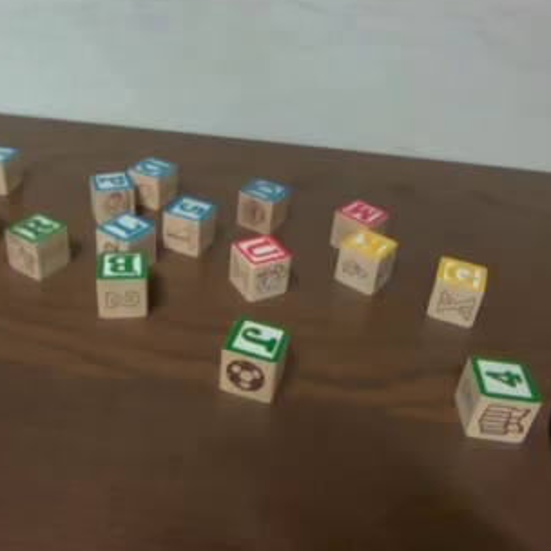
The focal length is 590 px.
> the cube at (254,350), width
~1.3 in
